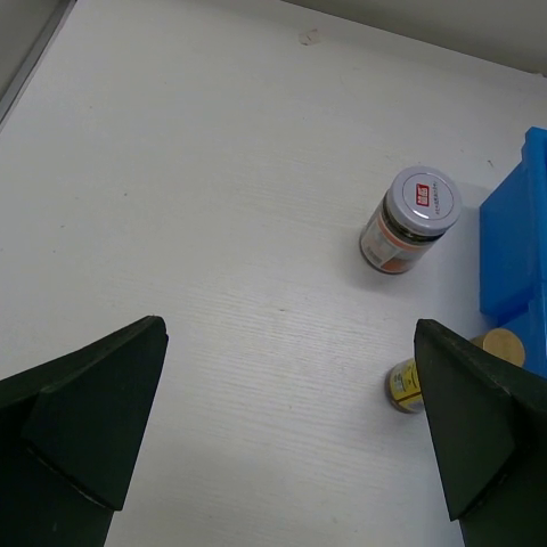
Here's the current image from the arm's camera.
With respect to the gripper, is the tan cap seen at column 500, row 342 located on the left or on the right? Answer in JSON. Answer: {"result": "right"}
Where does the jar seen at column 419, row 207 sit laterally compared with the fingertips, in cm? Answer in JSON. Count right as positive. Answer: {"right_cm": 9.8}
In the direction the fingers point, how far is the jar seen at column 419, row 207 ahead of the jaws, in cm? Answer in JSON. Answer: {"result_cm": 19.1}
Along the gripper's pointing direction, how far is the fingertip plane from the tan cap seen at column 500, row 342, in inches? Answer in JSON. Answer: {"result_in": 2.3}
